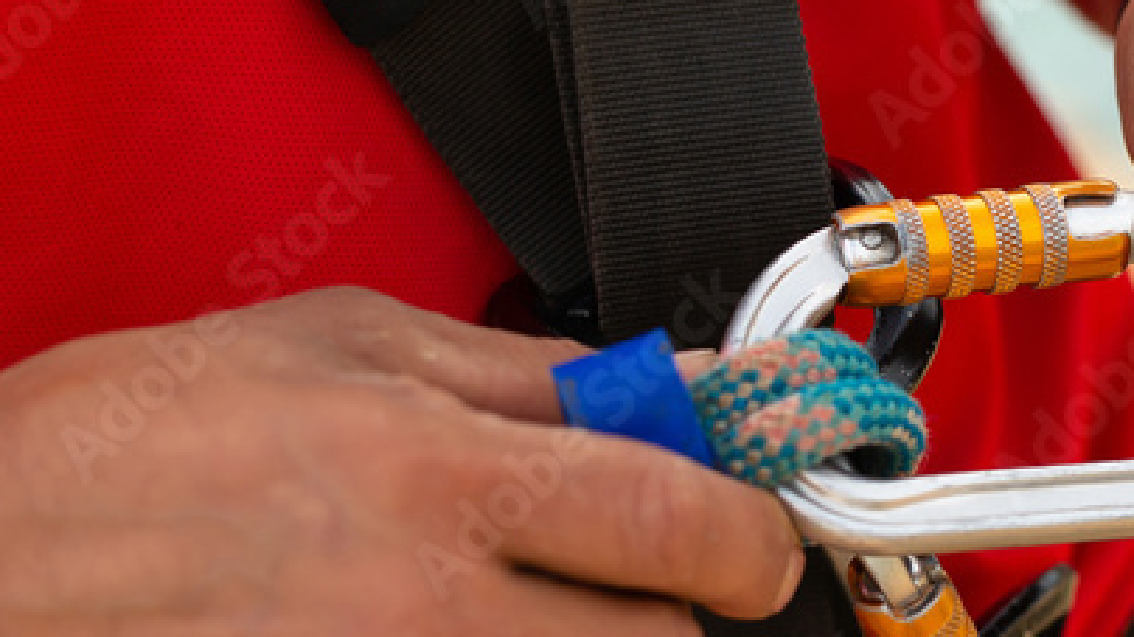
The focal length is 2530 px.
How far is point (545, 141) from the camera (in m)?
0.427
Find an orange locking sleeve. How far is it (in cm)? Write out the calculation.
Location: (983, 245)
Edges: (851, 276), (1124, 239)
Size in the image = √((1124 - 851)² + (276 - 239)²) = 275 px
Physical size ≈ 4.6 cm
Depth = focal length × physical size / size in the image = 2530 × 4.6 / 275 = 42.3 cm
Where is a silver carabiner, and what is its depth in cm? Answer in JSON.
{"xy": [1031, 262], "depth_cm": 42.4}
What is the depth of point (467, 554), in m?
0.368
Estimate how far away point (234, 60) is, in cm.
40.6
